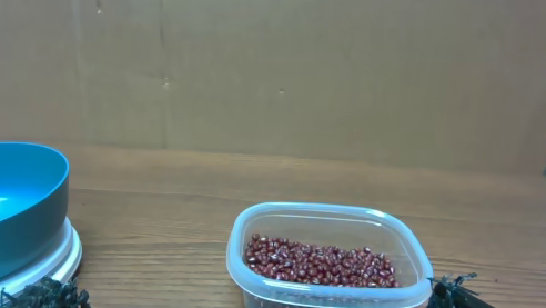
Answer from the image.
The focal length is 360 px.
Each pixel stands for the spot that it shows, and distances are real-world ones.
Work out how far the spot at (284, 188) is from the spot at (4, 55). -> 19.8 in.
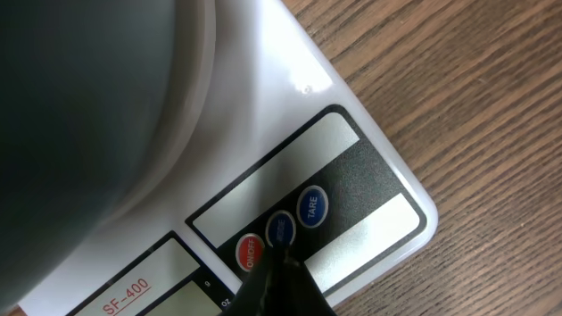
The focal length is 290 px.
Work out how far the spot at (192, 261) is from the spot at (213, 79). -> 2.6 in.
